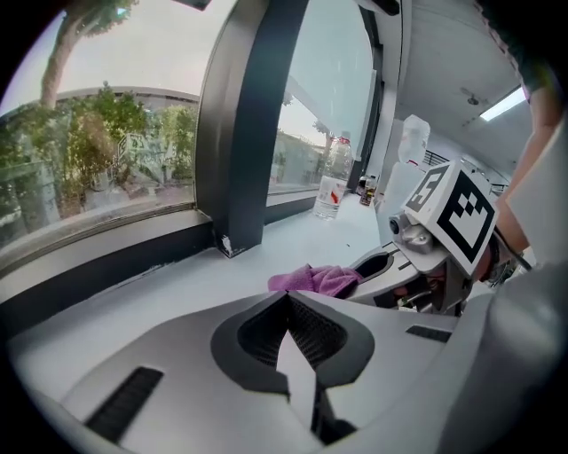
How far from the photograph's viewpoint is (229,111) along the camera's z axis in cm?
12.2

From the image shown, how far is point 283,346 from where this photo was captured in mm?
110

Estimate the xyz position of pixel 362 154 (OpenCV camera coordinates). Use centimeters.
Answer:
(89.1, -82.4, 131.4)

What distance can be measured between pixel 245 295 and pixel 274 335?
0.087 m

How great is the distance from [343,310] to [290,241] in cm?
22.6

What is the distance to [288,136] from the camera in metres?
0.400

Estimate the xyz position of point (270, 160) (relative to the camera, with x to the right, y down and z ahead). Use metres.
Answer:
(-0.023, -0.099, 0.190)

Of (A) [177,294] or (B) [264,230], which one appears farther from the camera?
(B) [264,230]

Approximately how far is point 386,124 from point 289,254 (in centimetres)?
271.1

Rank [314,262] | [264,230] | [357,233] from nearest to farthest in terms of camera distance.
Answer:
[314,262] < [264,230] < [357,233]

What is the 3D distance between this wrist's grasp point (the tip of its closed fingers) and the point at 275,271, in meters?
0.098

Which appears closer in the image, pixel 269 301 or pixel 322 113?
pixel 269 301

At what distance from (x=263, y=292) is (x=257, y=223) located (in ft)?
0.366

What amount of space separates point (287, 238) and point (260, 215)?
9.8 centimetres

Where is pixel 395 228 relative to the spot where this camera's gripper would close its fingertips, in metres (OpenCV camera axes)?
(0.113, -0.051, 0.013)

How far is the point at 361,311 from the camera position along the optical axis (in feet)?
0.200

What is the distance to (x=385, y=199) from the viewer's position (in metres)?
1.113

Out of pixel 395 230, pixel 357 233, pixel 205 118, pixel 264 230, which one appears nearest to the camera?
pixel 395 230

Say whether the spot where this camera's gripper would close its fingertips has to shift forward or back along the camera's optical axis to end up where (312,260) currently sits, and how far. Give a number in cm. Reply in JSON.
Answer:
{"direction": "forward", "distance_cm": 13.6}

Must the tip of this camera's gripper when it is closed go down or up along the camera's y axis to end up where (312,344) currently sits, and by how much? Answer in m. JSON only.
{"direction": "down", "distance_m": 0.024}

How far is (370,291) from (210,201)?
0.755 ft

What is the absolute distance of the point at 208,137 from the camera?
15.7 centimetres

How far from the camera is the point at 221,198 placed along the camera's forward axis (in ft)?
0.557

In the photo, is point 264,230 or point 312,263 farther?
point 264,230

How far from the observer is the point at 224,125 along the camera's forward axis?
0.132m

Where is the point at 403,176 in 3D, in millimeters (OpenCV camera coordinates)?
(1079, -450, 948)

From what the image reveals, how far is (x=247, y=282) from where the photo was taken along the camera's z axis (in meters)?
0.173
